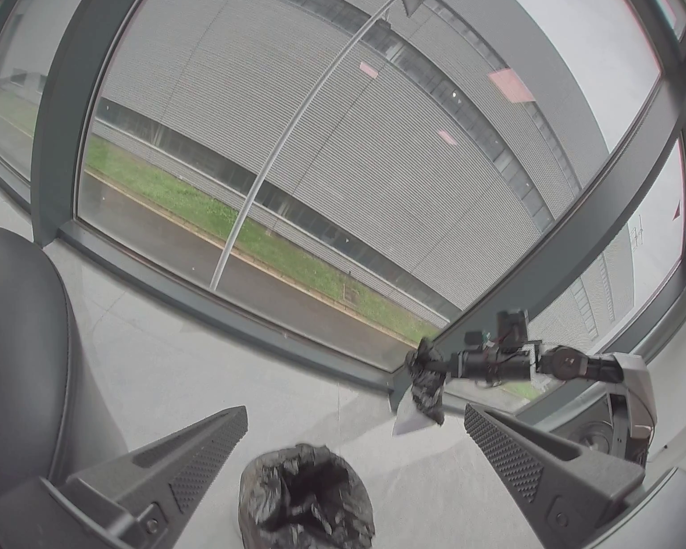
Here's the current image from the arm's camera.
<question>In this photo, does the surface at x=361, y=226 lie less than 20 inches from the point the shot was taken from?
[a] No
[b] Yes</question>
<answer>[a] No</answer>
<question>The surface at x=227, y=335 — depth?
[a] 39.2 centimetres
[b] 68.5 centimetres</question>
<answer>[b] 68.5 centimetres</answer>
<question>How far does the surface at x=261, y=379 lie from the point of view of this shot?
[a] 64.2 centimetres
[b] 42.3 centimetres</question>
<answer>[a] 64.2 centimetres</answer>
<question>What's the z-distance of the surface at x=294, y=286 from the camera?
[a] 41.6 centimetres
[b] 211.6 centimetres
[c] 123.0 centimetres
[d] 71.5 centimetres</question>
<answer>[d] 71.5 centimetres</answer>
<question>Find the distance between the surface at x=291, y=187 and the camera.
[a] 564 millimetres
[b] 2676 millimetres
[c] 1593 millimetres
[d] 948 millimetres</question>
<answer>[a] 564 millimetres</answer>
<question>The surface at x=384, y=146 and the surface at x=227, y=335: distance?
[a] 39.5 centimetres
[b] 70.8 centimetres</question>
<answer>[b] 70.8 centimetres</answer>
